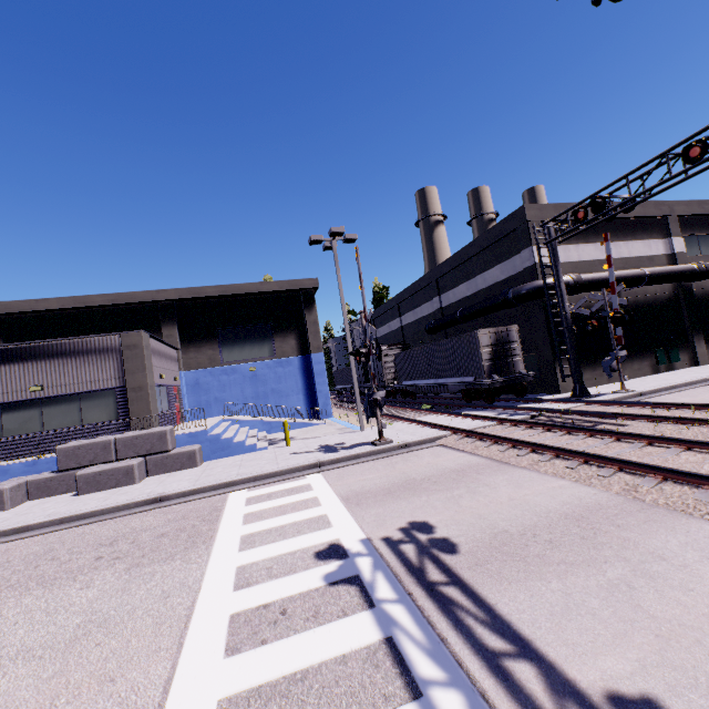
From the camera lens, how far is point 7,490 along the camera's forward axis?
12305 millimetres

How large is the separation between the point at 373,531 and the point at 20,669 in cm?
517

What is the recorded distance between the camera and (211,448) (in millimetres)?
15875

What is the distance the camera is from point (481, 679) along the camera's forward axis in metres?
3.32

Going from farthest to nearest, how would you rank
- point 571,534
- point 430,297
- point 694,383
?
point 430,297 → point 694,383 → point 571,534

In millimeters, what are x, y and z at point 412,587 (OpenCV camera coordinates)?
(799, 3204, 4871)

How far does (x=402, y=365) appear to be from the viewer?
2872 cm

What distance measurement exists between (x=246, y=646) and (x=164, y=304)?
24.7 m

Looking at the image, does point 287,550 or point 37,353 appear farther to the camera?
point 37,353

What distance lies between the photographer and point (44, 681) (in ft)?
13.7

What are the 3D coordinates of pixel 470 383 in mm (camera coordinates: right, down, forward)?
(6342, 1608, 19422)

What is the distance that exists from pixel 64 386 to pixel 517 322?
24491 millimetres

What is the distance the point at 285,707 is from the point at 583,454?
25.8ft

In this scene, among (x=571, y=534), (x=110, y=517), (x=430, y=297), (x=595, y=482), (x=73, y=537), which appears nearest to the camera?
(x=571, y=534)

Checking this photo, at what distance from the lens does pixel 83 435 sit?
53.0ft

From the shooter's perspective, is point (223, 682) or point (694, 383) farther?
point (694, 383)

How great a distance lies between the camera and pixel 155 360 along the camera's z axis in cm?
1922

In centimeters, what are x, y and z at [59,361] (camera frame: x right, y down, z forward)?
(-1348, 33, 1619)

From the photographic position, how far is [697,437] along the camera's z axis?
364 inches

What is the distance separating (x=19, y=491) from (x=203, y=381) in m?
12.9

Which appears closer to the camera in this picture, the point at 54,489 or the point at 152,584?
the point at 152,584

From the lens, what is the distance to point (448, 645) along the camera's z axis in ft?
12.4

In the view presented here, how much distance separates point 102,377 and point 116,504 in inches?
326
